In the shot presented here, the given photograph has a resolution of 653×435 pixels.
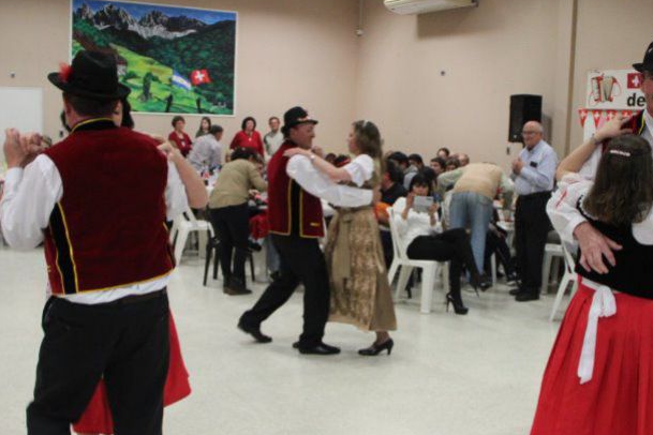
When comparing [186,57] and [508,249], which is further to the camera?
[186,57]

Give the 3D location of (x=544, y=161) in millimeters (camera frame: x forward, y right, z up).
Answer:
(7017, 1857, 480)

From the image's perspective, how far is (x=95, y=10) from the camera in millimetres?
12338

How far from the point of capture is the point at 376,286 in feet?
15.8

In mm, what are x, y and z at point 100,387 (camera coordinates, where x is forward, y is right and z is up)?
(2770, -750, -565)

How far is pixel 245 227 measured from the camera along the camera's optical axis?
6.91m

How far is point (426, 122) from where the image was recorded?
1257 cm

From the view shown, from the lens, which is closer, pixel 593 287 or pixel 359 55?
pixel 593 287

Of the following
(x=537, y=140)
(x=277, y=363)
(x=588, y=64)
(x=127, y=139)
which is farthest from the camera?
(x=588, y=64)

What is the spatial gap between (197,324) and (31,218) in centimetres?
354

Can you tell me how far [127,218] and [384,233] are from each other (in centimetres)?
482

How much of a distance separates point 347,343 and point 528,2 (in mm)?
6828

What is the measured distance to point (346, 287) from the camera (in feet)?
16.1

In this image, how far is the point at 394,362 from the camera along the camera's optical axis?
4.81 meters

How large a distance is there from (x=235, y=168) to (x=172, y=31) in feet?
21.5

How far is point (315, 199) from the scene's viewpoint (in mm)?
4719

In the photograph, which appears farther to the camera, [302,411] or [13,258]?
[13,258]

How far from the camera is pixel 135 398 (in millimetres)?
2479

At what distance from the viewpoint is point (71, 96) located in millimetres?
2344

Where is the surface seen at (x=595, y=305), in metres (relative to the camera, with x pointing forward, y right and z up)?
(2.49, 0.82, -0.27)

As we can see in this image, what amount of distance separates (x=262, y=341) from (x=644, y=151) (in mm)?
3217

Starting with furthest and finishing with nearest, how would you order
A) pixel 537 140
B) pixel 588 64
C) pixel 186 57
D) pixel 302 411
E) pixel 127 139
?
pixel 186 57 → pixel 588 64 → pixel 537 140 → pixel 302 411 → pixel 127 139

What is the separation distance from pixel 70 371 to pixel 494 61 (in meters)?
9.67
